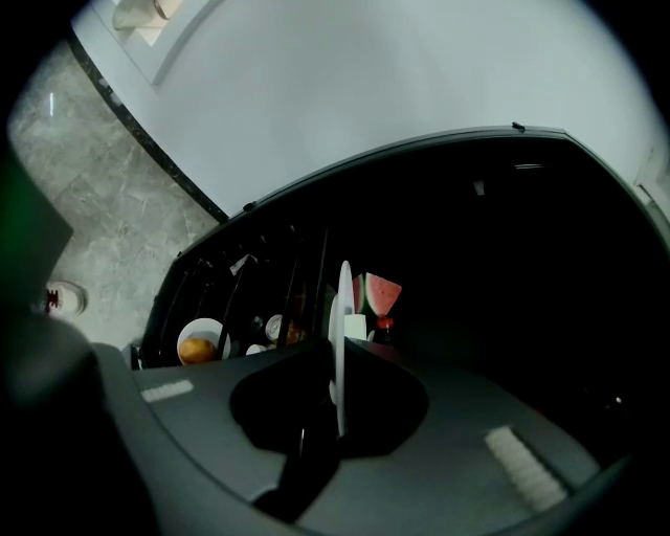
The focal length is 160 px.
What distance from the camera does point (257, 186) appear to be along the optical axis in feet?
1.74

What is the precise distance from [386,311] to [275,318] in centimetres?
22.3

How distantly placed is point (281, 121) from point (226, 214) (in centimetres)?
49.3

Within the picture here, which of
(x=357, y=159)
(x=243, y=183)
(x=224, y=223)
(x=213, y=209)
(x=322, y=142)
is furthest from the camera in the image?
(x=213, y=209)

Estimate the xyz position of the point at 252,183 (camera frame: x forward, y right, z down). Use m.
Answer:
(0.519, -0.312, -0.305)

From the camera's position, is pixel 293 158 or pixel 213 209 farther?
pixel 213 209

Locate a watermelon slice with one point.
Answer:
(382, 292)

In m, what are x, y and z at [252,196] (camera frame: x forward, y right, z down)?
(0.564, -0.333, -0.274)

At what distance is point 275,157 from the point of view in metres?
0.44

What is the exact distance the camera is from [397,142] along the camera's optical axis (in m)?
0.15

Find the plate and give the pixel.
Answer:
(342, 305)

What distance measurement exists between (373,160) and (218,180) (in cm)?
66.3

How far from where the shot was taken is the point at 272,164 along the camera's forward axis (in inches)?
18.05

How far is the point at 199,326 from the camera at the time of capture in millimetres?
316

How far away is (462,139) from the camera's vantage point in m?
0.11

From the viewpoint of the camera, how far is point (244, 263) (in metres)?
0.32

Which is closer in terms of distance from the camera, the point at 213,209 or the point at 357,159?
the point at 357,159

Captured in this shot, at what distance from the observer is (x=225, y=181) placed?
510mm

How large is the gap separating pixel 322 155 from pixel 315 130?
0.08m
